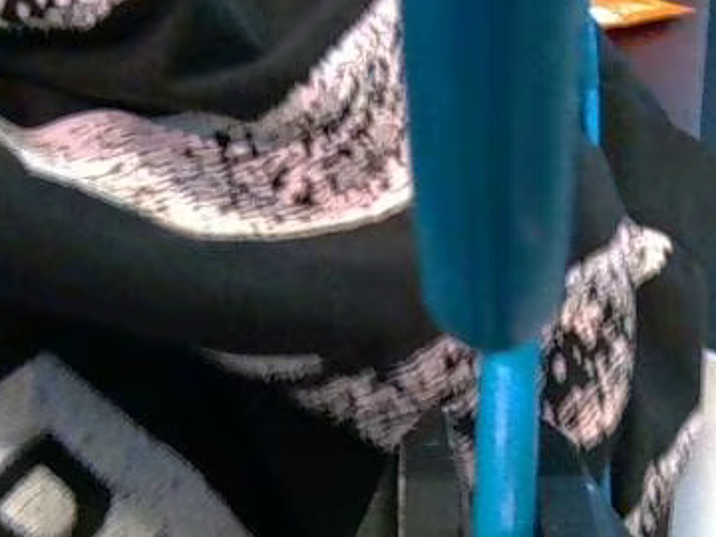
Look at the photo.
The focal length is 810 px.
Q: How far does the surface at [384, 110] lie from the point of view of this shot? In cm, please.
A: Close to 15.6 cm.
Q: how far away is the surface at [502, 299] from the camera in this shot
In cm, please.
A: Around 6.1 cm.
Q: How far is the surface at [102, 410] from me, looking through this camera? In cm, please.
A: I'd estimate 13.3 cm.
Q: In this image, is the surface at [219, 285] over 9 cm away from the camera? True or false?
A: true
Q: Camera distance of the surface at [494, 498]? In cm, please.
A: Looks like 7.3 cm.
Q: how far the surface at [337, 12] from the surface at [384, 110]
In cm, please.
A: About 2.2 cm.
